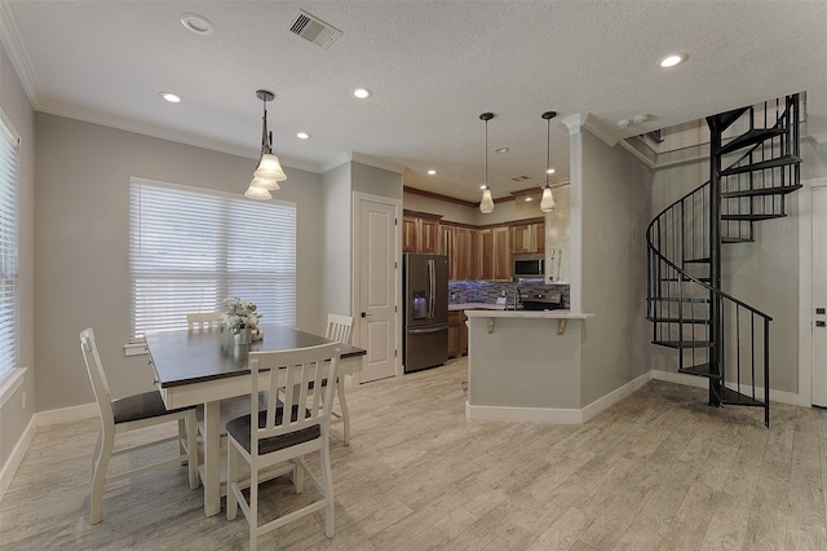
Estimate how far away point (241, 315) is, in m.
2.707
